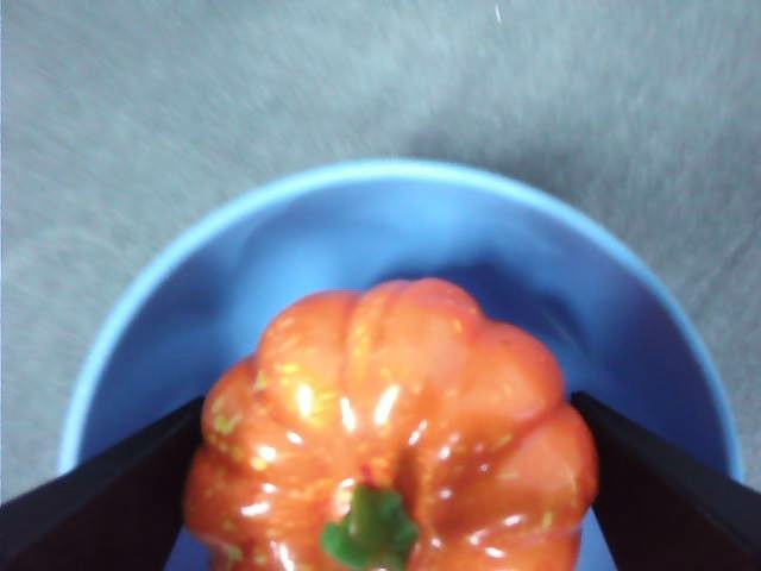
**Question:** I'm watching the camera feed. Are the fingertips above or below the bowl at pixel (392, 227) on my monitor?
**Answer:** below

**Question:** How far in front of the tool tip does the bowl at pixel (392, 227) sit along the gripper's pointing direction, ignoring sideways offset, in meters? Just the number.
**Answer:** 0.026

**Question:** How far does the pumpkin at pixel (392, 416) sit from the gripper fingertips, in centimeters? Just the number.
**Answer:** 4.3

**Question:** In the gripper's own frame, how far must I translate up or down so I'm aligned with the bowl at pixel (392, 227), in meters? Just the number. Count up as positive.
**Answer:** 0.037

